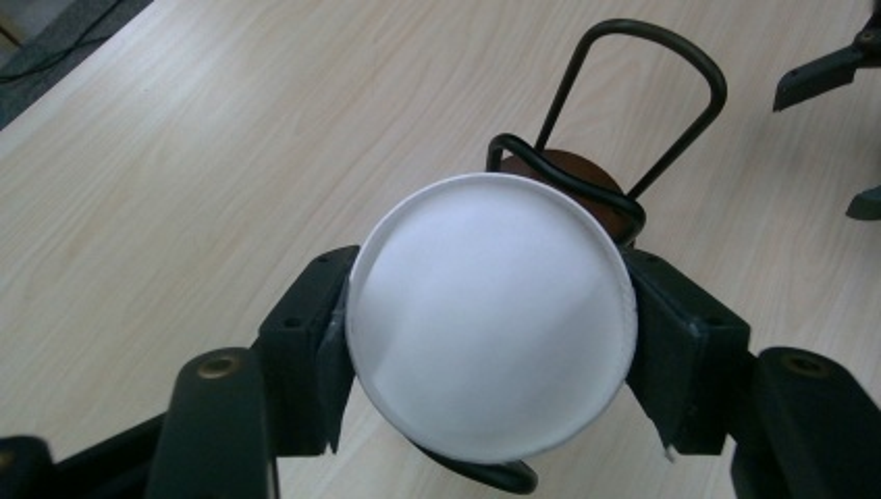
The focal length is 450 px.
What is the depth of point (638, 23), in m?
0.19
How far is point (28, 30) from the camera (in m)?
1.31
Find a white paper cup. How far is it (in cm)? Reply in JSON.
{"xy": [491, 308], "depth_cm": 8.3}
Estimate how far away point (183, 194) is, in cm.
30.3
